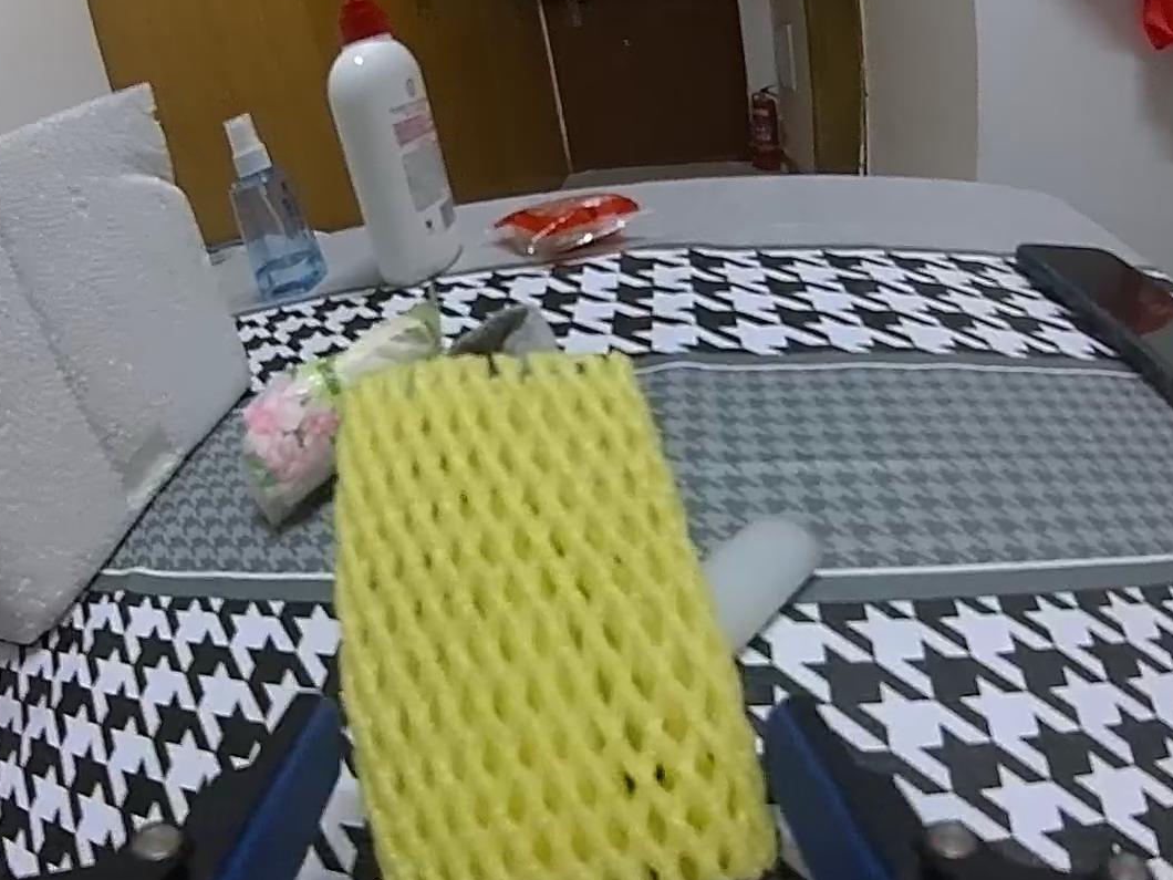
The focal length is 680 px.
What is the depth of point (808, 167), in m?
2.53
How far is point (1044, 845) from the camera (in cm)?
9.7
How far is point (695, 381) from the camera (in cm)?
23.8
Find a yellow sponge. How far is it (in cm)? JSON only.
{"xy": [540, 691], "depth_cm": 11.3}
